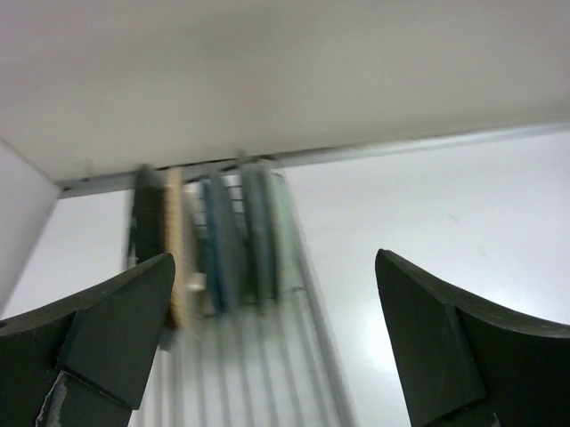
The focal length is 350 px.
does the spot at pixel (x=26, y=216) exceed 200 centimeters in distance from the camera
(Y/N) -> N
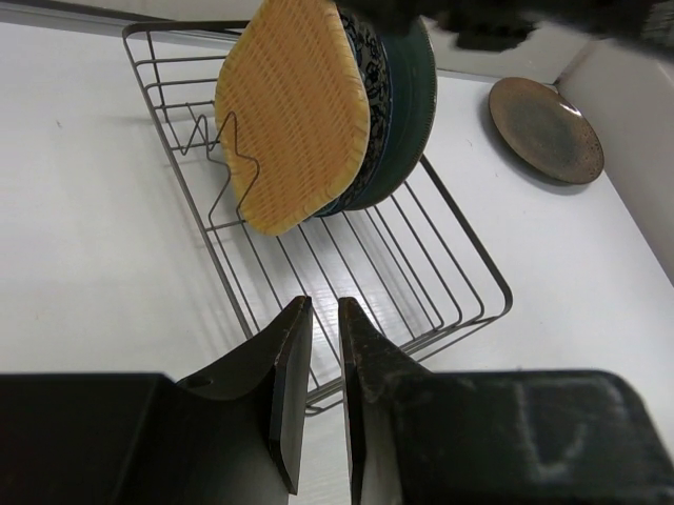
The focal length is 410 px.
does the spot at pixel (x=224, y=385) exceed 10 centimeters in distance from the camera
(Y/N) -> N
